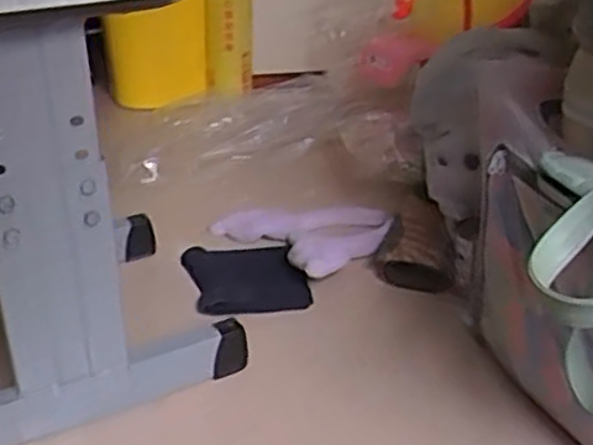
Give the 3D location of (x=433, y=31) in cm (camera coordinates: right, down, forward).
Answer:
(22.3, -31.2, 127.0)

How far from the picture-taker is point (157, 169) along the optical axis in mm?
1256

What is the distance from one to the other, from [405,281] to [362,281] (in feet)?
0.19

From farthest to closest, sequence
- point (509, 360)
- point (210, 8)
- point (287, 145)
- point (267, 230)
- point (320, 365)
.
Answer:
point (210, 8) → point (287, 145) → point (267, 230) → point (320, 365) → point (509, 360)

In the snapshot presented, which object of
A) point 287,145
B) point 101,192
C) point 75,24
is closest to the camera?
point 75,24

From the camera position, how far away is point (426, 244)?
3.408 ft

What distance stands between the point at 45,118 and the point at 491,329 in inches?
19.85

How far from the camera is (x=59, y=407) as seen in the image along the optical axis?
76.6 cm

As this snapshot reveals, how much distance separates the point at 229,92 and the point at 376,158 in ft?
1.54

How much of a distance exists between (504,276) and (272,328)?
0.29 metres

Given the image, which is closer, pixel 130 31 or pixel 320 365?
pixel 320 365

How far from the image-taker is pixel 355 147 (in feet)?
4.15

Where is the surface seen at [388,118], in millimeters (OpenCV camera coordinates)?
(161, -182, 1356)

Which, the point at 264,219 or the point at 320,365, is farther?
the point at 264,219

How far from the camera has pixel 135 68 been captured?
160.6 cm

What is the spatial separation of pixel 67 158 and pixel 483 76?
581 mm

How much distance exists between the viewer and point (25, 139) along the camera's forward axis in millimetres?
647

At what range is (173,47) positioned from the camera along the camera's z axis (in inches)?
62.39

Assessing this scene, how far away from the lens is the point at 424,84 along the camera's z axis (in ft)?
3.85

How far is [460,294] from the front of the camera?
962mm

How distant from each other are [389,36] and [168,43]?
1.554 feet

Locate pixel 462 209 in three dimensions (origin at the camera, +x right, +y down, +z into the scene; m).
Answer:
(0.212, -0.017, 0.987)
